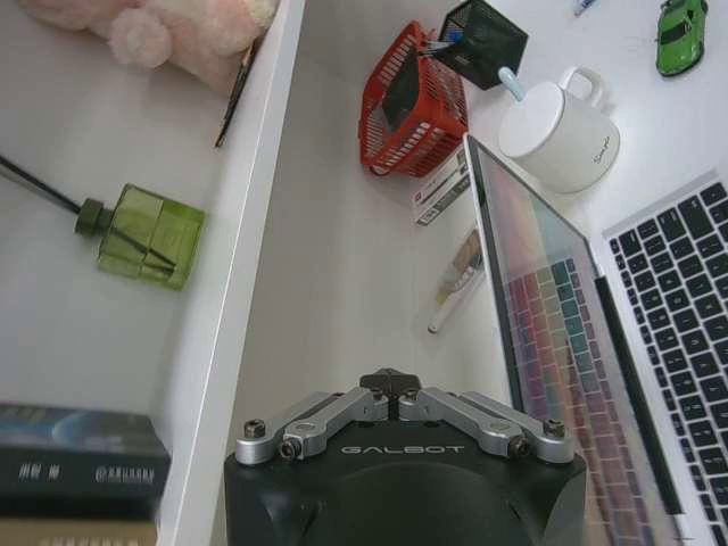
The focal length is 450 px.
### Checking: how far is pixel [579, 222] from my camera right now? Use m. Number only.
0.433

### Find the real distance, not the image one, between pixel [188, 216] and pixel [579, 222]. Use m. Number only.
0.408

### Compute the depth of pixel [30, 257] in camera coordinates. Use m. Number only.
0.457

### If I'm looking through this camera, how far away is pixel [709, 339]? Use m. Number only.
0.307

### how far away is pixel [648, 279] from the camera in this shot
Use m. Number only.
0.354

